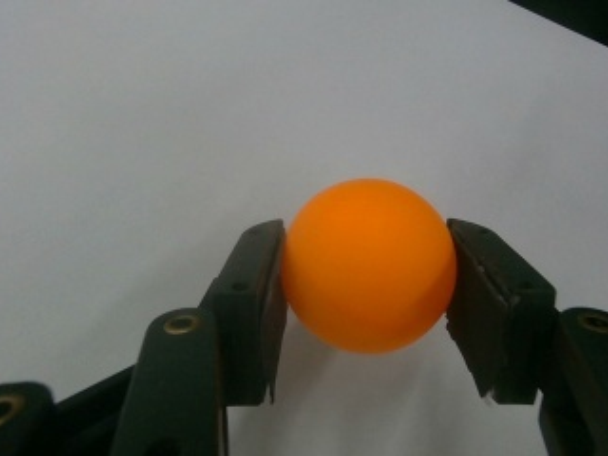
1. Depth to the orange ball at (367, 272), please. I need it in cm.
6.9 cm.
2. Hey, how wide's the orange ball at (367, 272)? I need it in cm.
3.3 cm.
